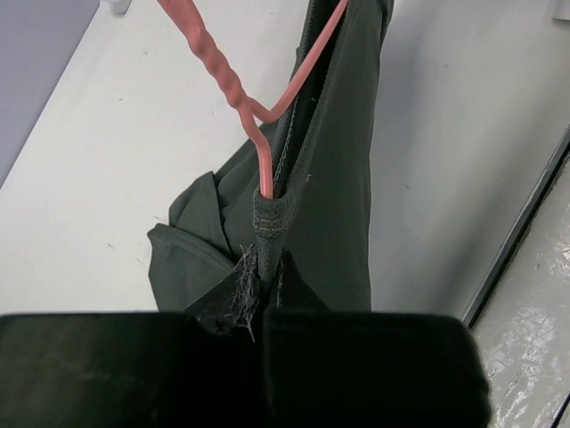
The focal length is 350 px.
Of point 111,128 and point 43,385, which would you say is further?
point 111,128

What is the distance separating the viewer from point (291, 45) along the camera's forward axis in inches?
18.12

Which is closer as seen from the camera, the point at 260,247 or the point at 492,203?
the point at 260,247

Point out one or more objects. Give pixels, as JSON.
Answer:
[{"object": "pink hanger wire", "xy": [223, 80]}]

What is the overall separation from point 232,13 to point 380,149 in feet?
0.980

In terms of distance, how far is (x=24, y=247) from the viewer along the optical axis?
0.546m

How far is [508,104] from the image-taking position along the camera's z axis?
369 mm

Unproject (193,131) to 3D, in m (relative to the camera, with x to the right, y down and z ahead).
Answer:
(-0.127, -0.119, 0.485)

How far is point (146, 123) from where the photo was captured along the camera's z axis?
512 millimetres

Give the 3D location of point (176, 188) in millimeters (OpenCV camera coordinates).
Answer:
(-148, -39, 478)

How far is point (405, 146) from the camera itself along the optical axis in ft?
1.296

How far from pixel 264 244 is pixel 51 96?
64.6cm

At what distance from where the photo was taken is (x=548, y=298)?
329mm

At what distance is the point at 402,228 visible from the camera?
0.382 m

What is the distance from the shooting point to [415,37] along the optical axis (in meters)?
0.411

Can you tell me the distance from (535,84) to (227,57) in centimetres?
37.6

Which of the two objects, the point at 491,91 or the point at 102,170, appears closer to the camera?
the point at 491,91

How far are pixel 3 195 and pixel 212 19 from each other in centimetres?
45.0
